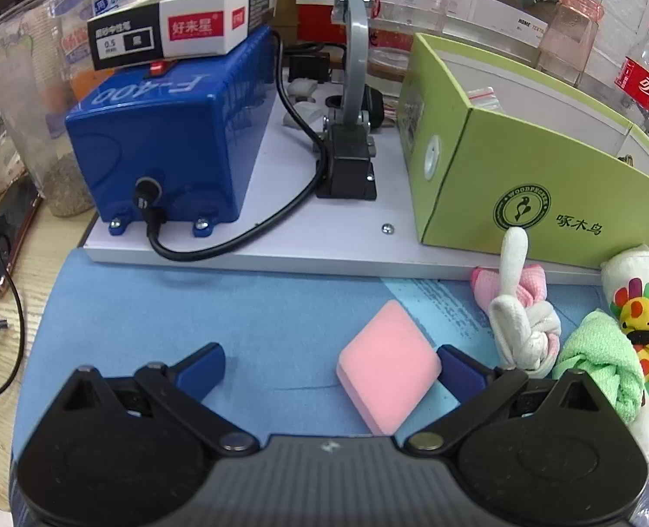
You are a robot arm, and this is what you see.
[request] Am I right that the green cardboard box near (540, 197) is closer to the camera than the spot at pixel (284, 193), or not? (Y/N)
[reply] Y
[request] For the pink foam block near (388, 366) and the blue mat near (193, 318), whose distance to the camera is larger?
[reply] Probably the blue mat.
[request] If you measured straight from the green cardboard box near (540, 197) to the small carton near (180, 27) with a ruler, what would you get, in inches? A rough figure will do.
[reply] approx 9 inches
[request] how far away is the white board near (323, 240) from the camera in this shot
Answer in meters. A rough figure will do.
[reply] That's 0.18 meters.
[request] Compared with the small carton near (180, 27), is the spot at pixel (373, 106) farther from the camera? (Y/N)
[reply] Y
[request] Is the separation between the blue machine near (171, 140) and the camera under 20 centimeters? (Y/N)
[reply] Y
